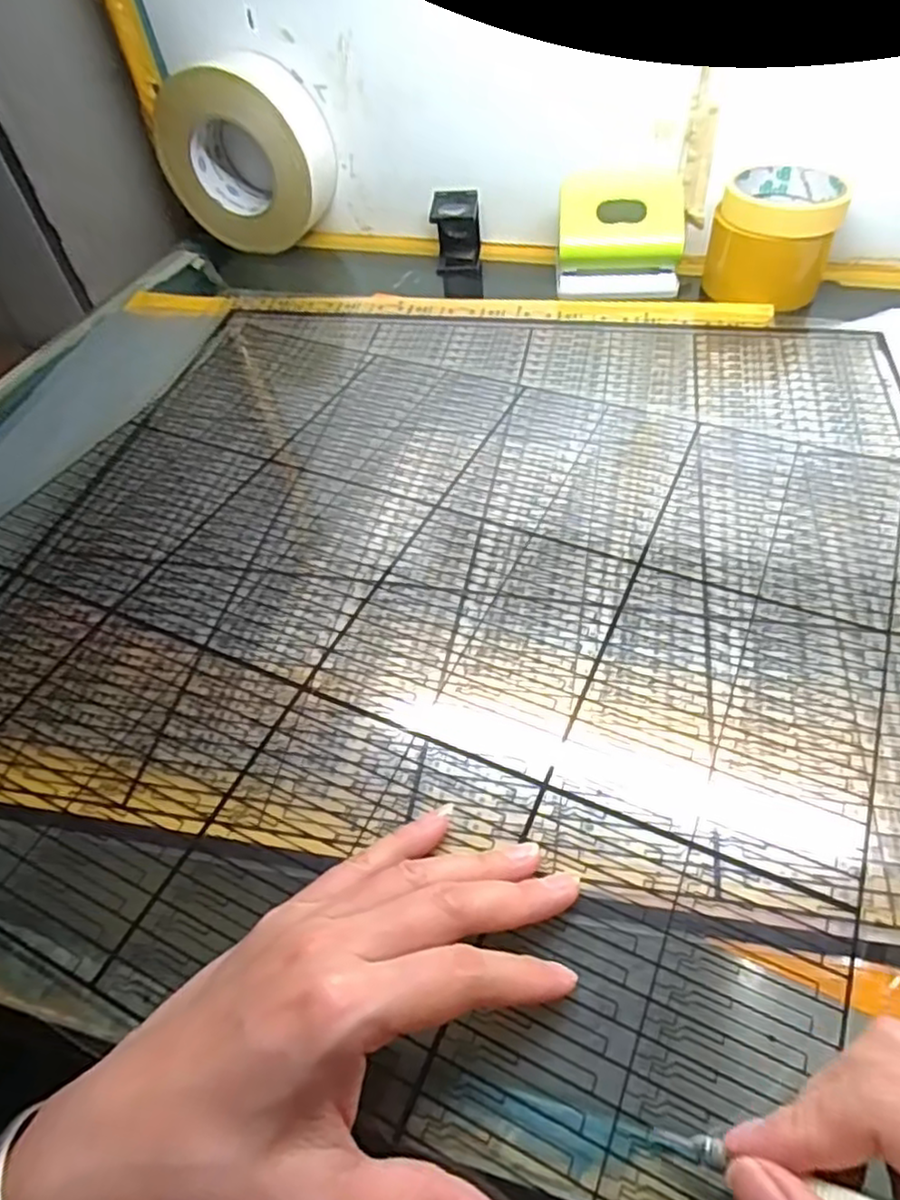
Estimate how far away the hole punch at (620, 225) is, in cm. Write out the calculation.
Edges: (620, 169), (620, 299)
True span ≈ 10.5 cm
Span in the image = 299 − 169 = 130 px
Focal length ≈ 670 px
Depth = focal length × true span / span in the image = 670 × 10.5 / 130 = 54.1 cm
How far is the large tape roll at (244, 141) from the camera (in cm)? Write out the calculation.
Edges: (245, 52), (247, 253)
True span ≈ 18.0 cm
Span in the image = √((247 − 245)² + (253 − 52)²) = 201 px
Depth = focal length × true span / span in the image = 670 × 18.0 / 201 = 60.0 cm
